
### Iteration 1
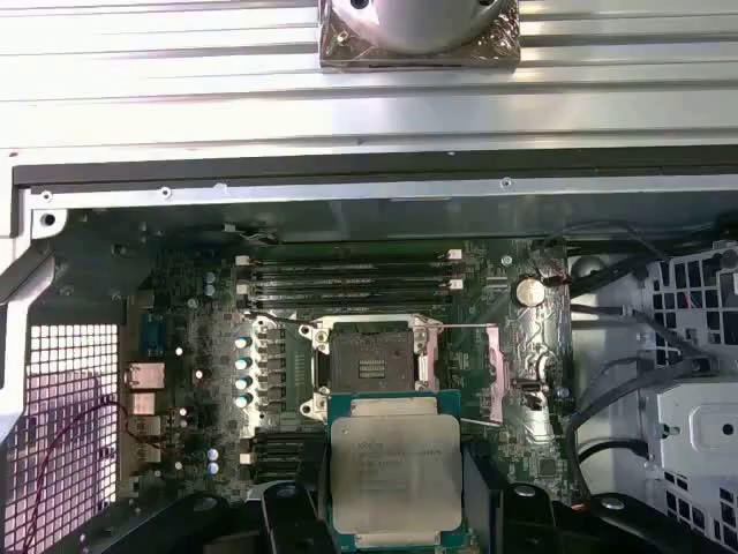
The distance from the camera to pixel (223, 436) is 12.8 inches.
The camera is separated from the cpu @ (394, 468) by 6.0 inches.
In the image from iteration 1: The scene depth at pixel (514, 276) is 12.9 inches.

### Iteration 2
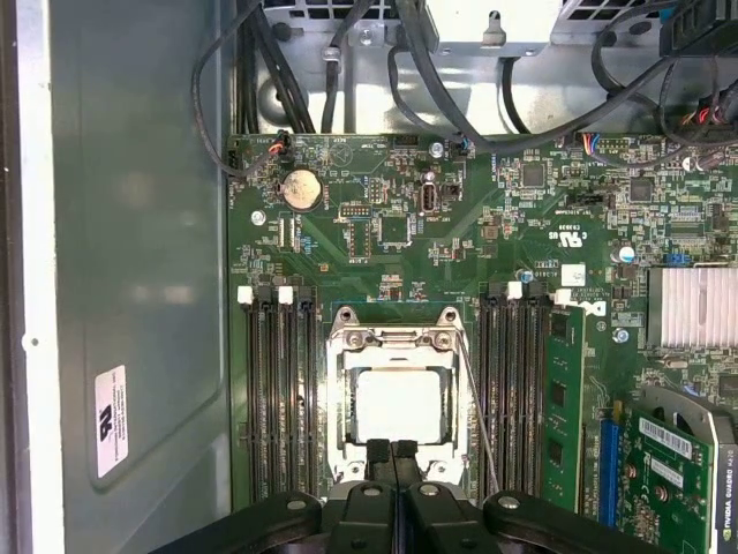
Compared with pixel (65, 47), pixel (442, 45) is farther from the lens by 2.4 inches.

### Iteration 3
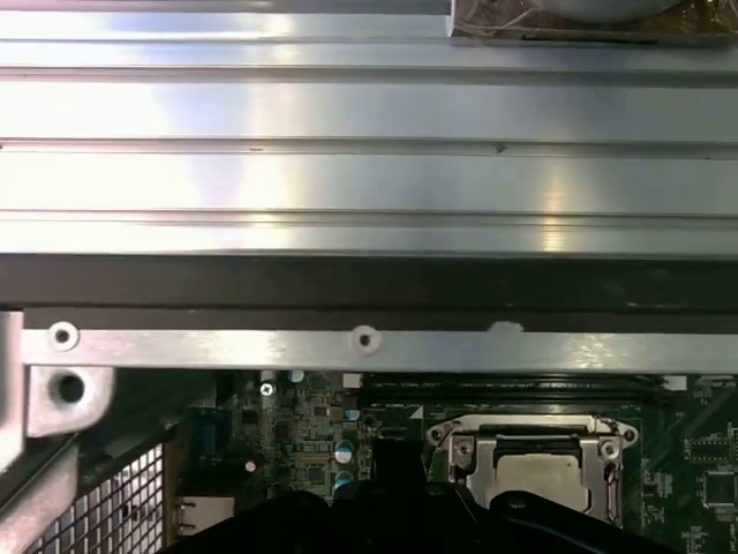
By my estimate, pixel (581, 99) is 9.9 inches from the camera.
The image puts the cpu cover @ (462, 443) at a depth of 8.5 inches.

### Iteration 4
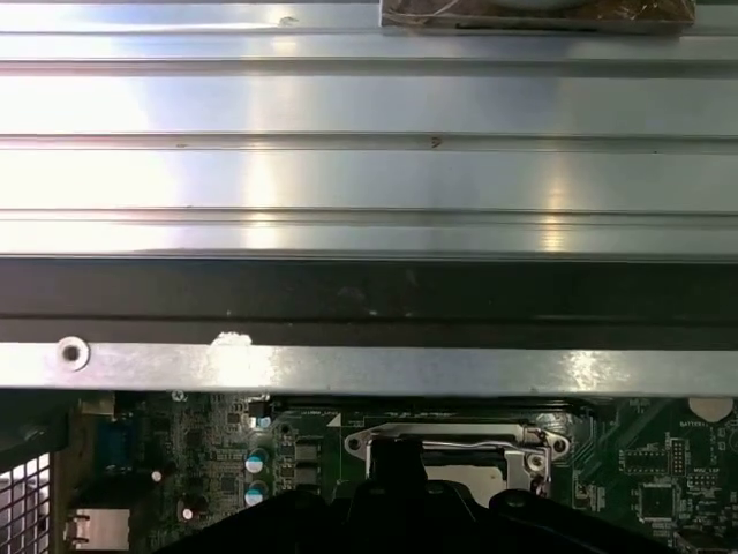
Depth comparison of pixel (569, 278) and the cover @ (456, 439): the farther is the cover @ (456, 439).
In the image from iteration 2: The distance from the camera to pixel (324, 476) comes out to 9.8 inches.
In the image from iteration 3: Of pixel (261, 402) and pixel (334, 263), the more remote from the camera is pixel (261, 402).
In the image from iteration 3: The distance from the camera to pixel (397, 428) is 8.7 inches.
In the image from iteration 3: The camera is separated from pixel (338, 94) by 9.9 inches.
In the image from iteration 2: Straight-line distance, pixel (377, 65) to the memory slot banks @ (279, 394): 7.4 inches.
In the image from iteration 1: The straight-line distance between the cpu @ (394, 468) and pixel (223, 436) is 8.3 inches.
